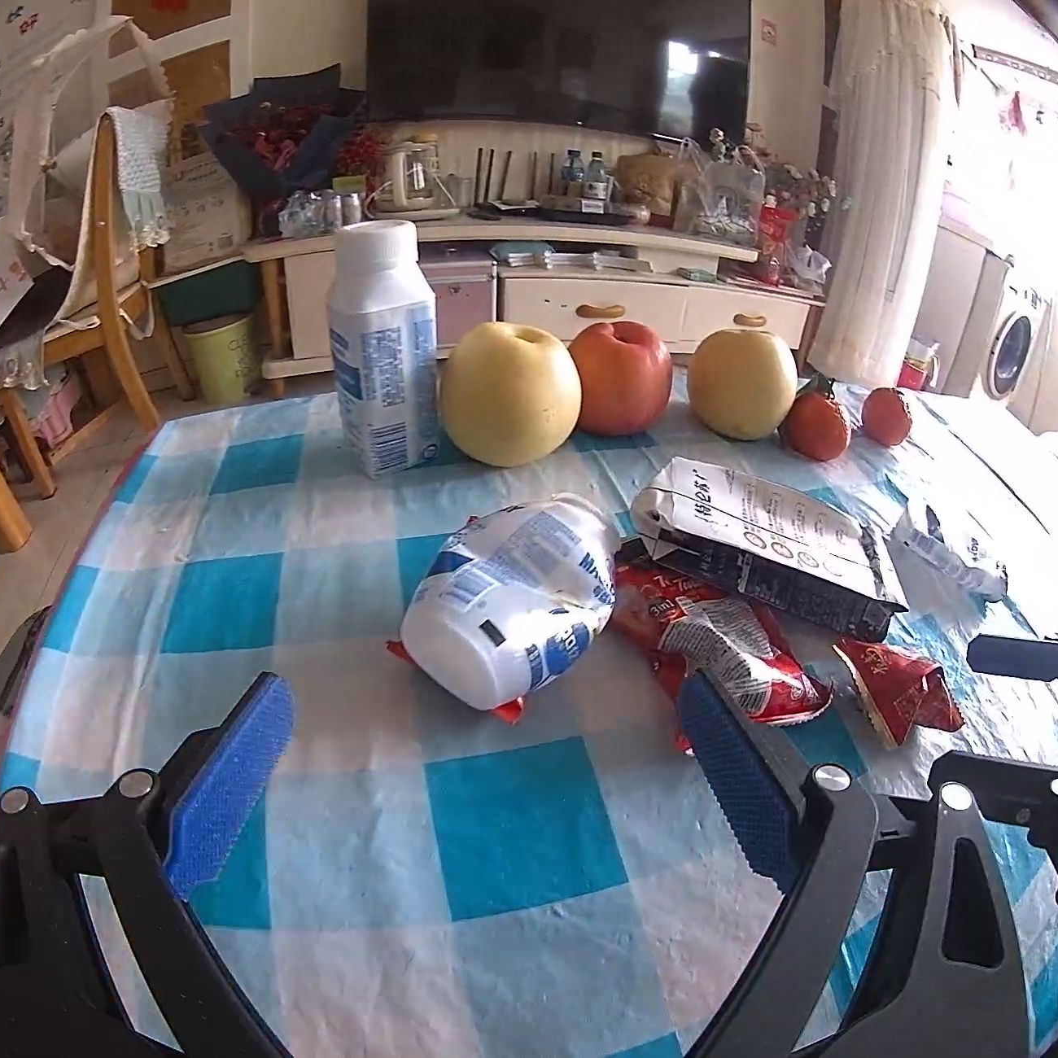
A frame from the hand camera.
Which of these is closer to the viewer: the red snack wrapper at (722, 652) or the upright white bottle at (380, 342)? The closer one is the red snack wrapper.
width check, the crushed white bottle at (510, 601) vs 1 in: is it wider Yes
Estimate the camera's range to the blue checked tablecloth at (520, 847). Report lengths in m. Roughly 0.137 m.
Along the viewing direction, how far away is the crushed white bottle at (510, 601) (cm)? Close to 15.0 cm.
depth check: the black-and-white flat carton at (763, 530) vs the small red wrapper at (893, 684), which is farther Probably the black-and-white flat carton.
